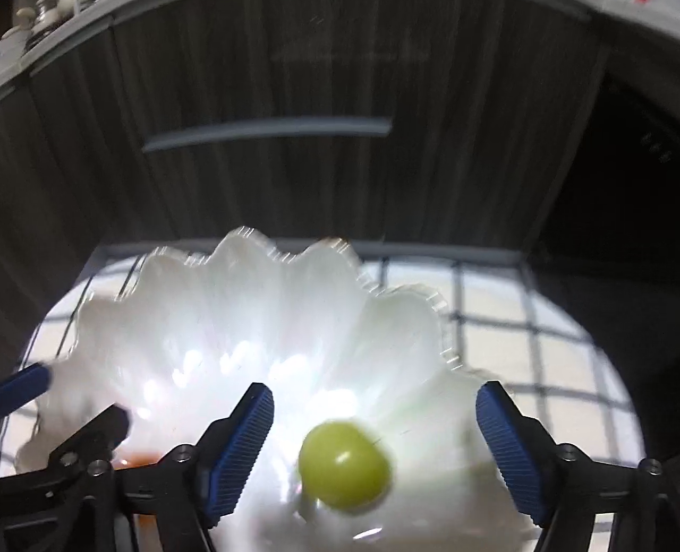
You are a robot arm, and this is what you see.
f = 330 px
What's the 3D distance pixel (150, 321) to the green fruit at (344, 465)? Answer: about 16.2 centimetres
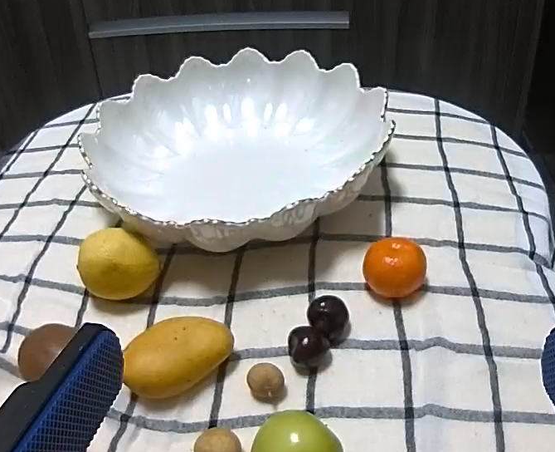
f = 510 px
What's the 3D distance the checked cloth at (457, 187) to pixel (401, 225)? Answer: about 7.7 centimetres
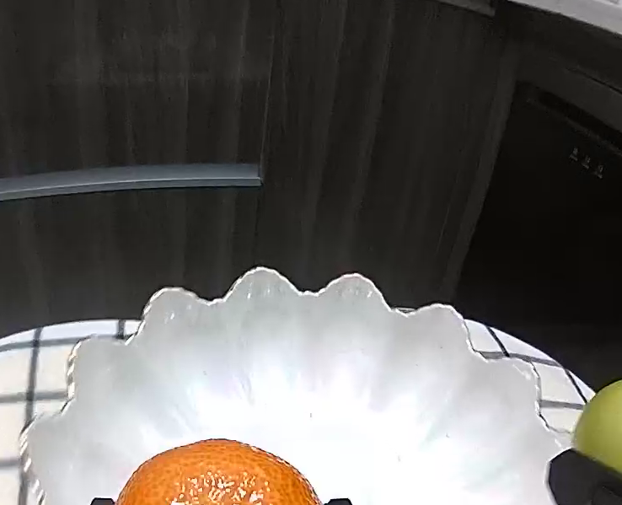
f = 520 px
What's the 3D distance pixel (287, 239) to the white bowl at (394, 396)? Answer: about 59.0 centimetres
